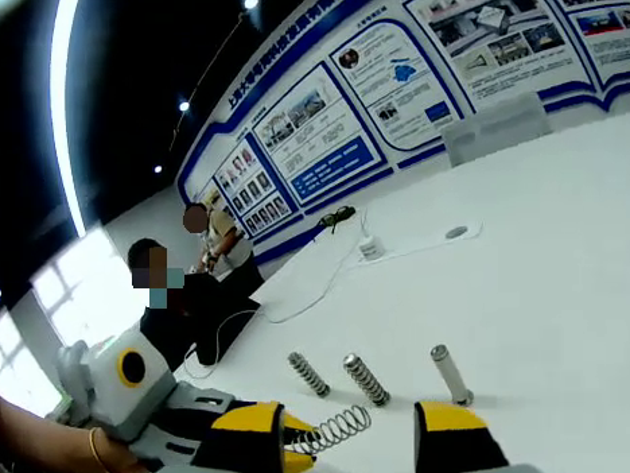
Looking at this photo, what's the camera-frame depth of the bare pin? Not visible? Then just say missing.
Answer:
Roughly 15.1 cm
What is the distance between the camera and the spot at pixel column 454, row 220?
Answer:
Roughly 48.3 cm
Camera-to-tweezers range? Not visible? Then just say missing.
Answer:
missing
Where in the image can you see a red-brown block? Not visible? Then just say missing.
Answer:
missing
